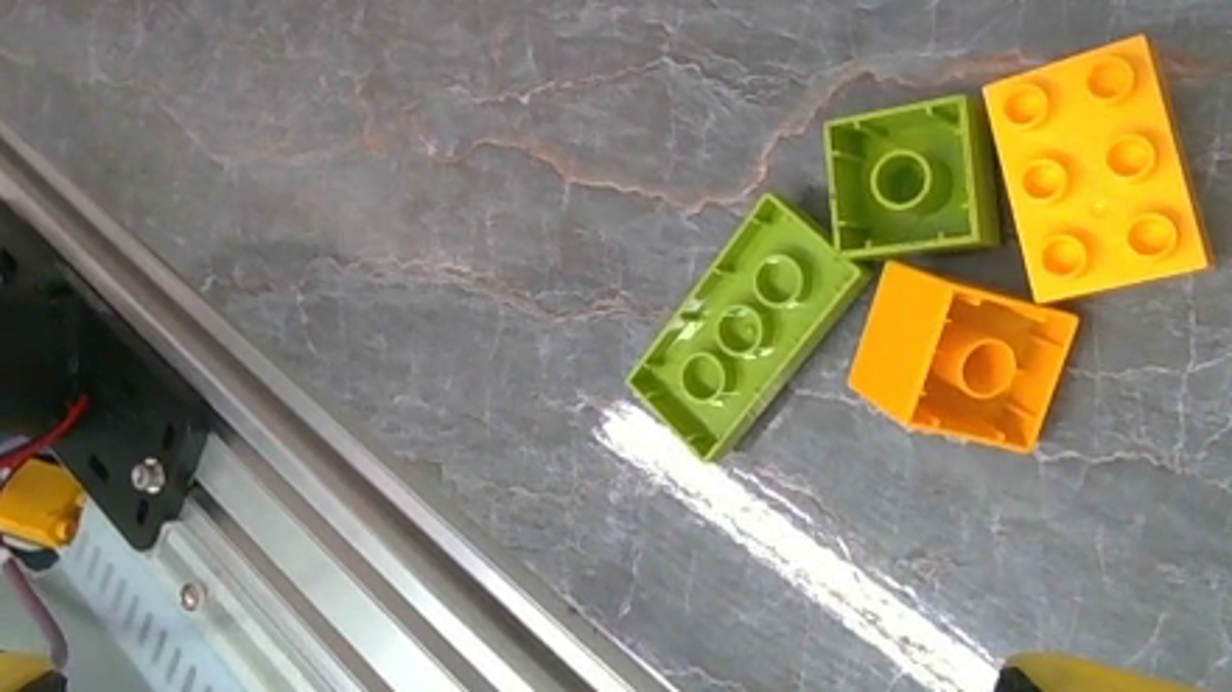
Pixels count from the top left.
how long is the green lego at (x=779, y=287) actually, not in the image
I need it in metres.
0.063 m.

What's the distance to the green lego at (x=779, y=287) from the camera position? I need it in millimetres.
271 mm.

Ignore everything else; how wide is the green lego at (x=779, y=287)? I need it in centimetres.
3.4 cm.

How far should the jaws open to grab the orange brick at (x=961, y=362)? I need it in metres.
0.041 m.

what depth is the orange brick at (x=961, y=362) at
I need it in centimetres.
23.1 cm.

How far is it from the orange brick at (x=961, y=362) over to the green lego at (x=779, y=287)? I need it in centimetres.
5.2 cm.

